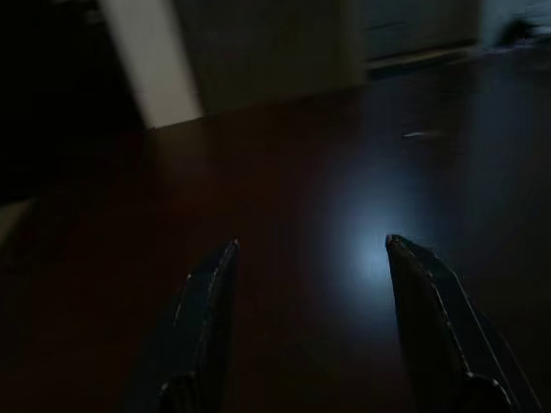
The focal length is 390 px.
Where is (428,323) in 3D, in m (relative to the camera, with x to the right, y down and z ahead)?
(0.031, 0.024, 0.079)

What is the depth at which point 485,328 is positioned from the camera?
0.07 m

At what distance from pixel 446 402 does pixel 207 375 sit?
4.4 centimetres

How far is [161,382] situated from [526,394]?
0.193 feet

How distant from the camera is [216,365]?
7.8cm

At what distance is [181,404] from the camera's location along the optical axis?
0.07 metres

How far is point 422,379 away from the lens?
0.08 meters

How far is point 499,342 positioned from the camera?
70mm

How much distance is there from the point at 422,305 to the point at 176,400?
5.2 centimetres

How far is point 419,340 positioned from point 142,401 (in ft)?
0.18

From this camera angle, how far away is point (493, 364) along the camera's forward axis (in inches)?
2.59

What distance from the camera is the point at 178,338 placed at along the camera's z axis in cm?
7.3

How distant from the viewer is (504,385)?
0.06 meters

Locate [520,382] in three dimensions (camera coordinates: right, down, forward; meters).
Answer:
(0.040, 0.029, 0.063)

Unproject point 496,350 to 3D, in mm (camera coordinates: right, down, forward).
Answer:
(39, 25, 68)

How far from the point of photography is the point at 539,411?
60 mm
